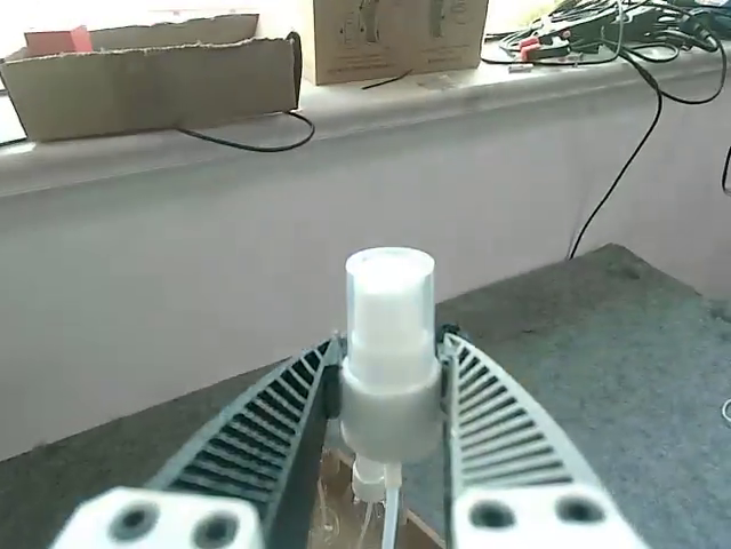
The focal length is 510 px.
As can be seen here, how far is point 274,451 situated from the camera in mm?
95

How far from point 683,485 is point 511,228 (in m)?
0.332

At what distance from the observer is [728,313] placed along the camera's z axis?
0.616m

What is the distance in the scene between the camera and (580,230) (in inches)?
28.34

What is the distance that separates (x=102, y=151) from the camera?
0.359 meters

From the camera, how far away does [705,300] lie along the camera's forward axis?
2.105 ft

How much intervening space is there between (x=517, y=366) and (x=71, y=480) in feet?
1.416

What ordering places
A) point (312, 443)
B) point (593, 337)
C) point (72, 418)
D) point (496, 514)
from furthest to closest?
point (593, 337) → point (72, 418) → point (312, 443) → point (496, 514)

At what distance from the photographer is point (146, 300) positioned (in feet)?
1.506

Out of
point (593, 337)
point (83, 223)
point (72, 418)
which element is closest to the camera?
point (83, 223)

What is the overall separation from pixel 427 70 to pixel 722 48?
0.374 meters

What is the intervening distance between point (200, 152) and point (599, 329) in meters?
0.471

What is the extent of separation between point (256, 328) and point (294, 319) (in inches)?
1.63

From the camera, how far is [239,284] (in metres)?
0.498

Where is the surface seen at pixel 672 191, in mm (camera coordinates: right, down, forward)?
(456, -121, 769)

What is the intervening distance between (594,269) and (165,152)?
0.575 metres

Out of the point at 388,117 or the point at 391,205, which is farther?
the point at 391,205

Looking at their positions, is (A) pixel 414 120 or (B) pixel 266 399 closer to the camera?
(B) pixel 266 399

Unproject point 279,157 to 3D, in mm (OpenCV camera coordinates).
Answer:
(-76, -102, 455)

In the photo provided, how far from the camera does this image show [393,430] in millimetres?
121

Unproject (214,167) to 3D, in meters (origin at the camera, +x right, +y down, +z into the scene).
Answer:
(-0.126, -0.088, 0.433)

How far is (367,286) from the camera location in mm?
111

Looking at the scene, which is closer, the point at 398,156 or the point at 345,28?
the point at 345,28
